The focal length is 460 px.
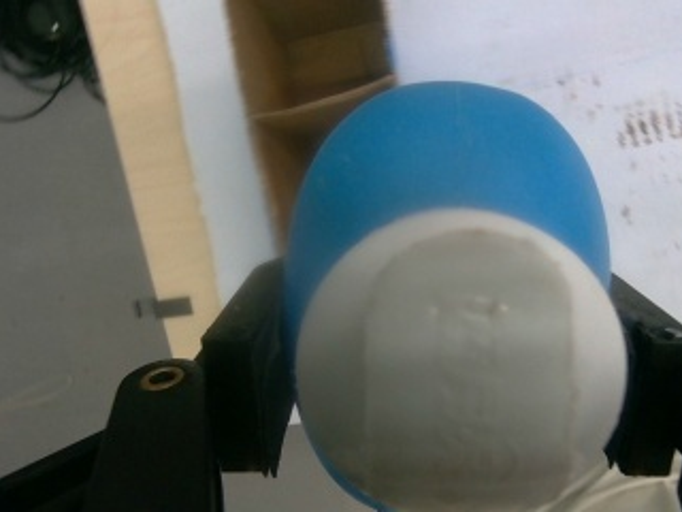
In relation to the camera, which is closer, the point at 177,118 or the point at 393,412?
the point at 393,412

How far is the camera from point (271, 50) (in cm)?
38.2

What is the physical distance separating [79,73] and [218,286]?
1020mm

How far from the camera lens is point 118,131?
0.519 metres

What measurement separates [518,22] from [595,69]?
83 millimetres

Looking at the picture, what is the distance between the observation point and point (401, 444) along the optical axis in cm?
6.1

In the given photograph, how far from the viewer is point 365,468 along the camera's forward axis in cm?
6.3

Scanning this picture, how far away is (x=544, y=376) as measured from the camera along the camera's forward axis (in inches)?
2.29

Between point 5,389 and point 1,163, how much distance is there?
2.102 ft

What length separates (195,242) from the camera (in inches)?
20.49

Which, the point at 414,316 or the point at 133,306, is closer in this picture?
the point at 414,316

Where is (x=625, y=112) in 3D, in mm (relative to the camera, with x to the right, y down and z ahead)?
(264, -134, 404)

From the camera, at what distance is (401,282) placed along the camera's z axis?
0.060 metres

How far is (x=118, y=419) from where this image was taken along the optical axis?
63 mm

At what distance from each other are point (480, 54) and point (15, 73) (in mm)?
1321

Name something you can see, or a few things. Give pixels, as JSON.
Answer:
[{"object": "bottle", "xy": [452, 203]}]

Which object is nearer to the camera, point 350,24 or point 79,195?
point 350,24

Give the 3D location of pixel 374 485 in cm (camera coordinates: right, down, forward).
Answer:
(0.5, 3.1, 6.3)
